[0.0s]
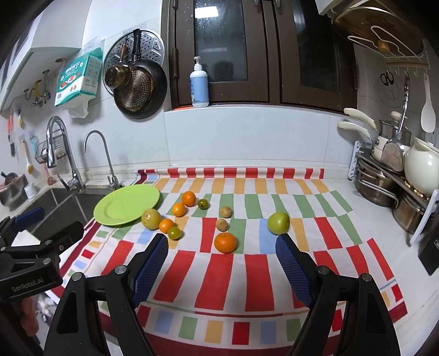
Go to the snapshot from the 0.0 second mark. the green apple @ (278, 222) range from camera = 0.323m
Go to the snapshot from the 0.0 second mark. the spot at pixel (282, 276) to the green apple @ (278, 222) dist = 0.112m
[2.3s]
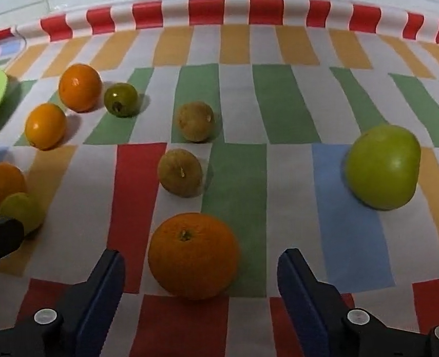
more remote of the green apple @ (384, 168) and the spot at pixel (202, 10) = the spot at pixel (202, 10)
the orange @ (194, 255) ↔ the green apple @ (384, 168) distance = 0.108m
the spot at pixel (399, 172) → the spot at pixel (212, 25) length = 0.307m
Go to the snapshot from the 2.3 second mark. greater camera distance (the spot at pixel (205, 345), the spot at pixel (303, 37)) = the spot at pixel (303, 37)
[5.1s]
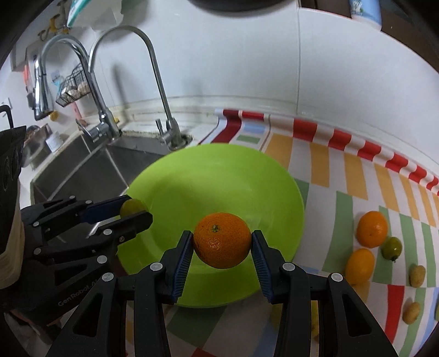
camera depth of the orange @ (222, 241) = 0.103m
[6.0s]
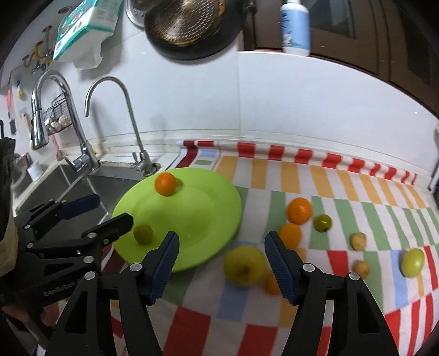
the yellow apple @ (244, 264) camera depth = 0.155m
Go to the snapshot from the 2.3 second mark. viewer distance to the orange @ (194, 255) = 0.130m
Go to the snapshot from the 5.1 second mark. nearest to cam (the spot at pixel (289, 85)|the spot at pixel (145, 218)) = the spot at pixel (145, 218)
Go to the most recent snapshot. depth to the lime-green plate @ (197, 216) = 0.262m
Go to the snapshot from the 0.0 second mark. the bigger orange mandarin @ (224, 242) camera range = 0.297m
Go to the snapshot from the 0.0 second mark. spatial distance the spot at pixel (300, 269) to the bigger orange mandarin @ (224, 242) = 0.232m
